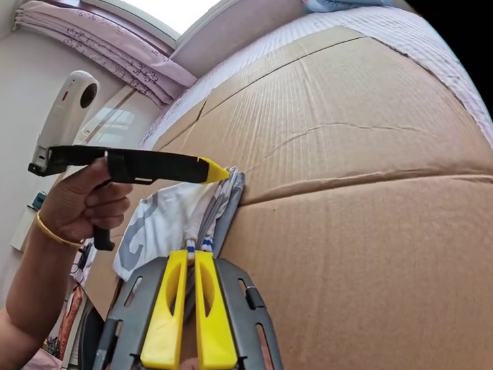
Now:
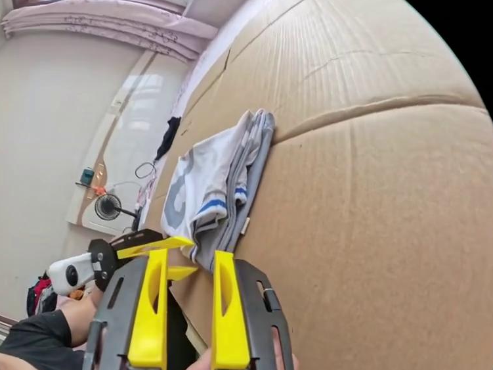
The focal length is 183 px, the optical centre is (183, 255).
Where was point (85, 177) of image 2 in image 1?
[38, 202]
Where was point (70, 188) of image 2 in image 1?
[21, 210]
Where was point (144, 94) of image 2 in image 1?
[113, 129]
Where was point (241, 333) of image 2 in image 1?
moved
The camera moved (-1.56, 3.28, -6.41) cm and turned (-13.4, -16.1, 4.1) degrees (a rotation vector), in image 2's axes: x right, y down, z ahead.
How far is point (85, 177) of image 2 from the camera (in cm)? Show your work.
Match in image 1: (38, 202)
Lens distortion: too large to triangulate
Depth ≈ 216.3 cm
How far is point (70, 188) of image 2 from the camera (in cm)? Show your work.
Match in image 1: (21, 210)
Lens distortion: too large to triangulate
Depth ≈ 217.9 cm
